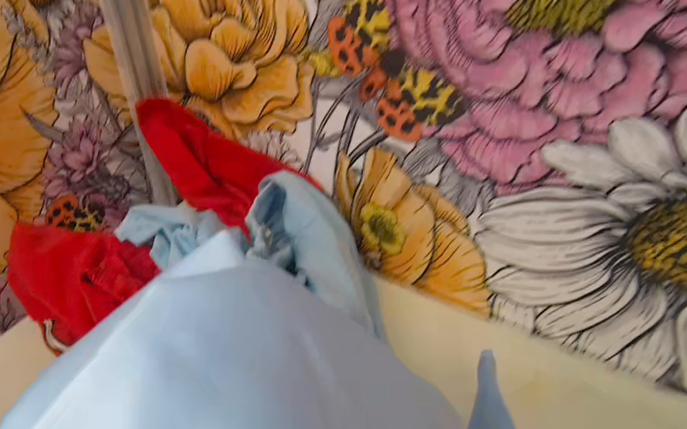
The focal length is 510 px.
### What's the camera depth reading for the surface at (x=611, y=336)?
52.1 centimeters.

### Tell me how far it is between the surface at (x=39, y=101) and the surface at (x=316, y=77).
33.3 centimeters.

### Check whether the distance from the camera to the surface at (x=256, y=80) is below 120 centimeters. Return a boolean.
True

